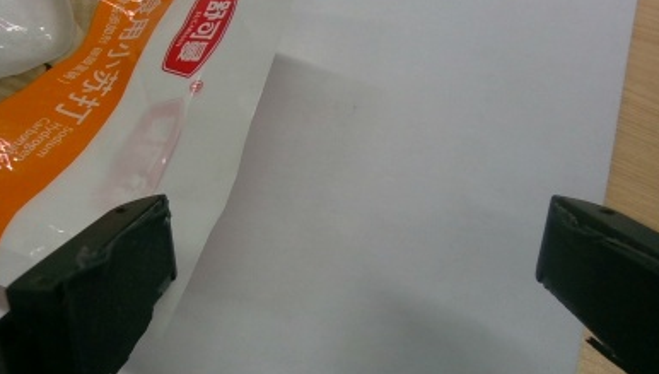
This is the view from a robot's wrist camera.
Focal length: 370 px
> Which one is more distant from the lens: the point at (296,183) or the point at (583,82)? Answer in JSON.
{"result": "point at (583,82)"}
> Can you see whether the point at (197,301) or the point at (320,193) is farther from the camera? Answer in JSON.
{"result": "point at (320,193)"}
> Check which of the point at (437,181) and the point at (484,308) is farther from the camera. Answer in JSON.
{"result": "point at (437,181)"}
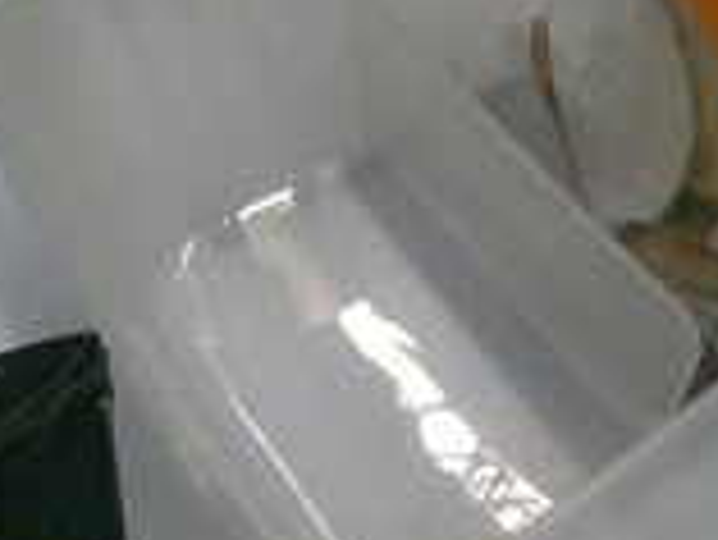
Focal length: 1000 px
> Which one is more distant from the lens: the point at (697,459) or the point at (354,263)? Answer in JSON.
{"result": "point at (354,263)"}
> Can you see whether the point at (592,98) or the point at (331,102) is farther from the camera? Answer in JSON.
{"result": "point at (331,102)"}
